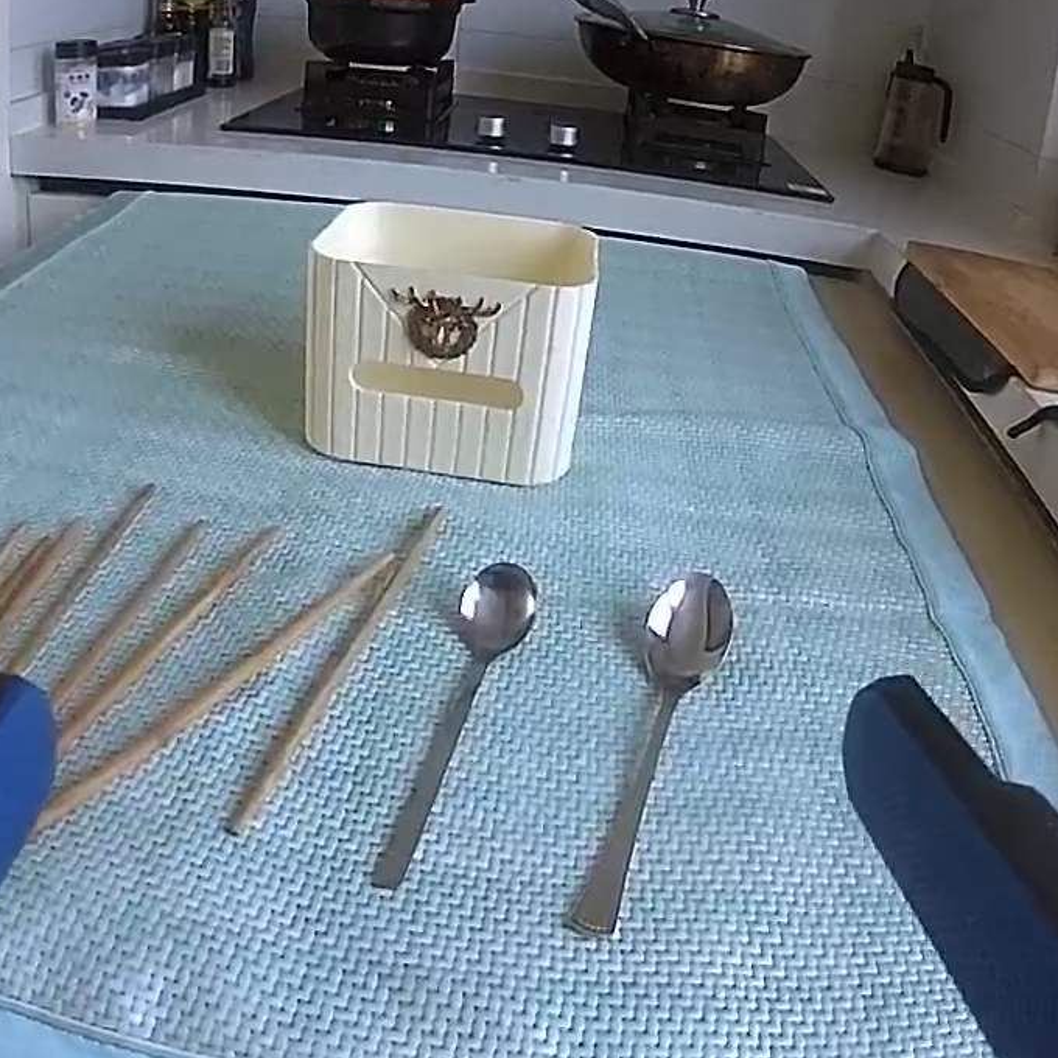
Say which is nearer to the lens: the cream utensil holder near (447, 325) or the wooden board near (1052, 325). I'd say the cream utensil holder.
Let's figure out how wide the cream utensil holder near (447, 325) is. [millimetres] 157mm or so.
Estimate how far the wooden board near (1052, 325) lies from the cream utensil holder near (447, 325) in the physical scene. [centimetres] Straight line: 52cm.
